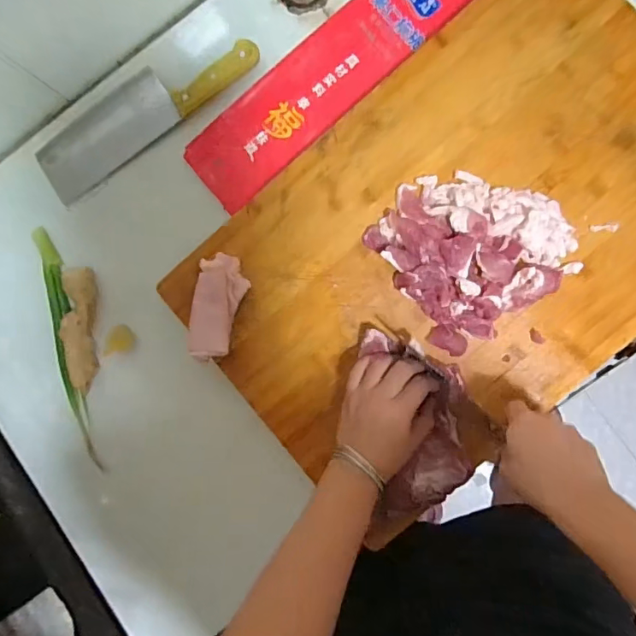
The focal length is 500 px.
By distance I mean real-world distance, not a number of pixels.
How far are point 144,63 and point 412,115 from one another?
0.324 m

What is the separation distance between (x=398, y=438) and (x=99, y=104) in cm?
51.4

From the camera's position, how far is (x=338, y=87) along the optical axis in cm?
55.8

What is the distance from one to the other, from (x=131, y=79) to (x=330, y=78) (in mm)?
238

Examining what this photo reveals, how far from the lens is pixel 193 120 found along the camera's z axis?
577mm

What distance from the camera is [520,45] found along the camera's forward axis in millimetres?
502

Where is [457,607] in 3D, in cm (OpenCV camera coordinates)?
(15.3, 31.6, 54.2)

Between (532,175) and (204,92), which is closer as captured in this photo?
(532,175)

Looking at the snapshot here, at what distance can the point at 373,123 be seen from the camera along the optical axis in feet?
1.703

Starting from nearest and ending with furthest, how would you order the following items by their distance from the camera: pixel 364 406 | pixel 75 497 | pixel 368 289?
pixel 364 406 → pixel 368 289 → pixel 75 497

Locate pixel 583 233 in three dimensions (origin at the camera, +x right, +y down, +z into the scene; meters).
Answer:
(0.270, -0.086, 0.491)

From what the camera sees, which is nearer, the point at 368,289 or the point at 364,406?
the point at 364,406

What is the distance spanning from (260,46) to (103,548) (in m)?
0.602

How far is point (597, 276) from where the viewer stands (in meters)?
0.490

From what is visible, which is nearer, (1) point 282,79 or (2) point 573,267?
(2) point 573,267

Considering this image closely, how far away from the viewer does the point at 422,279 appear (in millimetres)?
492

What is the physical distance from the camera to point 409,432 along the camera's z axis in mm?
452

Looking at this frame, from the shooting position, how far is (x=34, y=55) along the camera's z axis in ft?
1.783

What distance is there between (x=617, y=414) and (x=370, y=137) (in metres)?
1.078

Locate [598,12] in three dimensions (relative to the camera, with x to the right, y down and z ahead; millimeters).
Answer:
(288, -314, 490)

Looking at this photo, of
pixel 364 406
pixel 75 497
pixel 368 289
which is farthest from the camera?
pixel 75 497

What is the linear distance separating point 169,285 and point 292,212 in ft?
0.513

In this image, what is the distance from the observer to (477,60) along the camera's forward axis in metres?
0.507
